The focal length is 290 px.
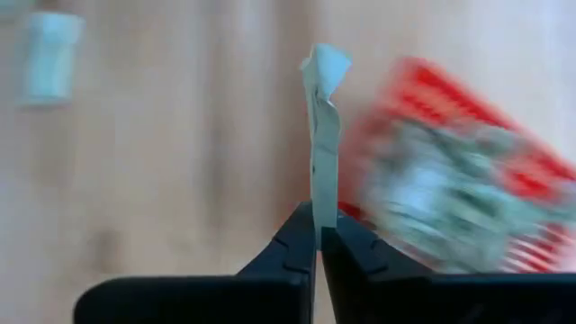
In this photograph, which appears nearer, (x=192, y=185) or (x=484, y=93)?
(x=192, y=185)

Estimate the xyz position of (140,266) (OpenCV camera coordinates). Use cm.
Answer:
(-9.4, 6.4, 17.9)

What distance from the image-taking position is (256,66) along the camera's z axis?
0.195m

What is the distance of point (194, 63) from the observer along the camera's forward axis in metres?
0.189

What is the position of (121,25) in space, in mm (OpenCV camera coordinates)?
(-108, -87, 184)

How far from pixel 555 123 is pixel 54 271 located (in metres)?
0.361

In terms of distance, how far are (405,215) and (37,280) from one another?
219 millimetres

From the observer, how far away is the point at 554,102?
0.733 ft

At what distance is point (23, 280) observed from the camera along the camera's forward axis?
0.170 meters

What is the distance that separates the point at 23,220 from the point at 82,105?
0.076 metres

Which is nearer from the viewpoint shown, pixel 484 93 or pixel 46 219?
pixel 46 219

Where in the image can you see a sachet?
[323, 135]

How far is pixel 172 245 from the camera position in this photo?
182 millimetres

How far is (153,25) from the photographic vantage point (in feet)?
0.612

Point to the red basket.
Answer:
(468, 193)

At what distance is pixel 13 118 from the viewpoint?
173mm

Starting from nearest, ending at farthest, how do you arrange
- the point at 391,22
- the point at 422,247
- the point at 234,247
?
1. the point at 422,247
2. the point at 234,247
3. the point at 391,22

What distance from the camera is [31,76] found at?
0.575 ft

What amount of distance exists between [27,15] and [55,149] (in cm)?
8.3
